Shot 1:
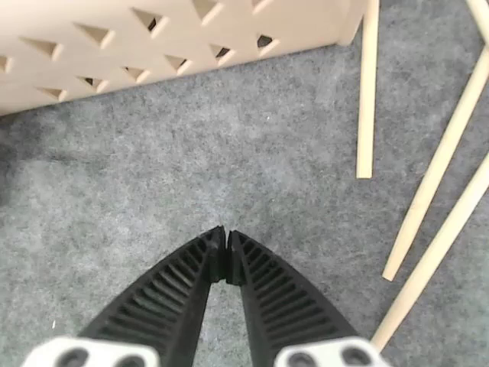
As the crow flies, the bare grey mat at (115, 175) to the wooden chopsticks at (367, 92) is 4.3 in.
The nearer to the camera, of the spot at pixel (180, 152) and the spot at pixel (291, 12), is the spot at pixel (291, 12).
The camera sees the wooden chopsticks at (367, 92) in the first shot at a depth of 5.5 in.
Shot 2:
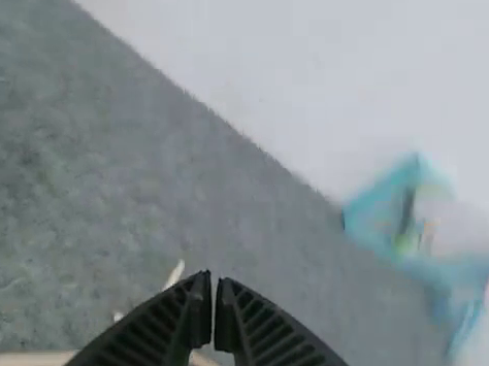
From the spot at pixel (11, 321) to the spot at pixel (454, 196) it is 19.3 in.
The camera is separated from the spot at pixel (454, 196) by 22.1 in.
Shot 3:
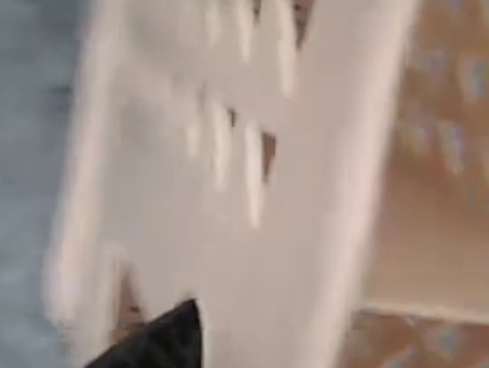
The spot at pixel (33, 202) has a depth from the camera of 9.0 in.
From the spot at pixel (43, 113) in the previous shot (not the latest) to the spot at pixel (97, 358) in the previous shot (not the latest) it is 12.2 in.
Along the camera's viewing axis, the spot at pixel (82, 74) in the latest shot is 8.8 in out.
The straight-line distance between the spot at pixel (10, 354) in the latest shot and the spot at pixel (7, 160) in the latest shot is 2.2 in.
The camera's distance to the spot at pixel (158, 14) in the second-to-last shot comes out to 18.1 in.
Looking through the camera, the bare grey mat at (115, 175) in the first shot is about 5.8 in away.
